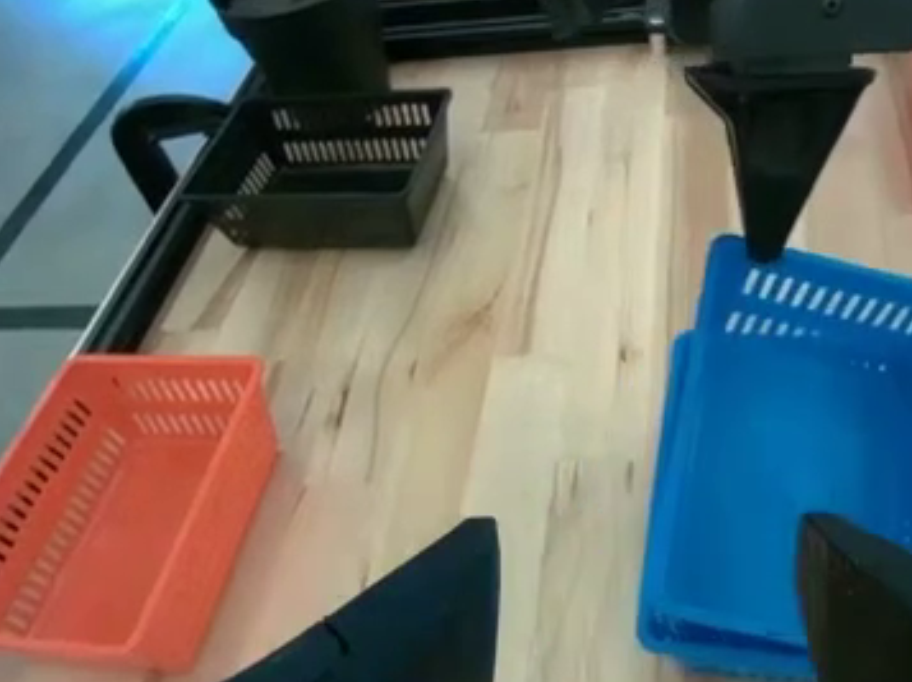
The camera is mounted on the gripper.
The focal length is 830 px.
- Does the black basket seen at [320, 167] measure less than 30 cm from side to side? Reply YES or NO.
- YES
- the orange basket seen at [83, 568] vs the black basket seen at [320, 167], which is further away
- the black basket
